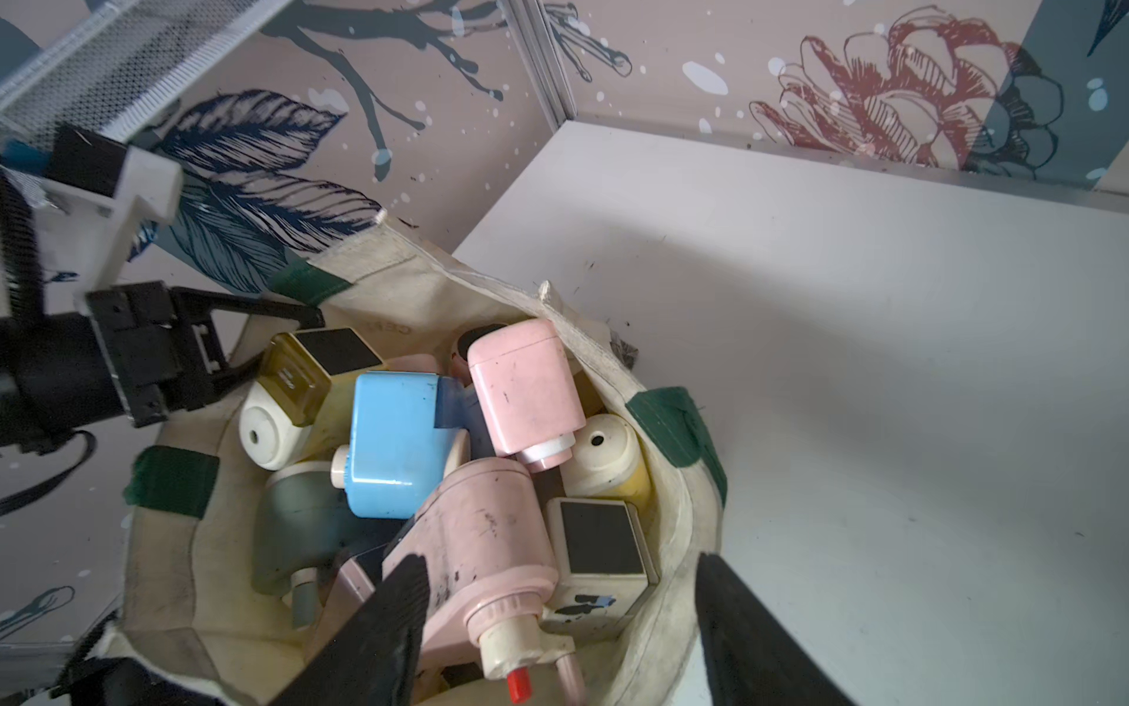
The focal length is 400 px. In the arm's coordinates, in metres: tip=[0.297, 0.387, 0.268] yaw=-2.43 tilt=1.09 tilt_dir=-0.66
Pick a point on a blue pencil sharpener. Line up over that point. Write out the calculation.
Blue pencil sharpener: pixel (409, 439)
Where the gripper would land: (648, 604)
Offset right in the picture: about -0.124 m
Offset up in the picture: about 0.077 m
Picture right, in the arm's axes = (cos(yaw), sin(yaw)) = (cos(-2.43), sin(-2.43)) = (-0.757, -0.653)
Picture up, in the arm's axes = (-sin(yaw), cos(yaw)) = (0.653, -0.757)
Move = offset right * picture right + offset up * picture up = -0.124 * (-0.757, -0.653) + 0.077 * (0.653, -0.757) = (0.144, 0.023) m
Target = tip + move = (0.297, 0.387) + (0.144, 0.023) = (0.441, 0.410) m
Length of the move = sqrt(0.144^2 + 0.023^2) = 0.146 m
Lined up already (within 0.02 m)? 0.146 >= 0.02, so no
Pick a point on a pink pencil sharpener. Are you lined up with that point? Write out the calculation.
Pink pencil sharpener: pixel (519, 363)
Where the gripper would land: (648, 604)
Offset right in the picture: about -0.040 m
Offset up in the picture: about 0.091 m
Picture right, in the arm's axes = (cos(yaw), sin(yaw)) = (cos(-2.43), sin(-2.43)) = (-0.757, -0.653)
Picture up, in the arm's axes = (-sin(yaw), cos(yaw)) = (0.653, -0.757)
Move = offset right * picture right + offset up * picture up = -0.040 * (-0.757, -0.653) + 0.091 * (0.653, -0.757) = (0.090, -0.043) m
Target = tip + move = (0.297, 0.387) + (0.090, -0.043) = (0.387, 0.344) m
Length of the move = sqrt(0.090^2 + (-0.043)^2) = 0.100 m
Lined up (within 0.02 m)? 0.100 >= 0.02, so no
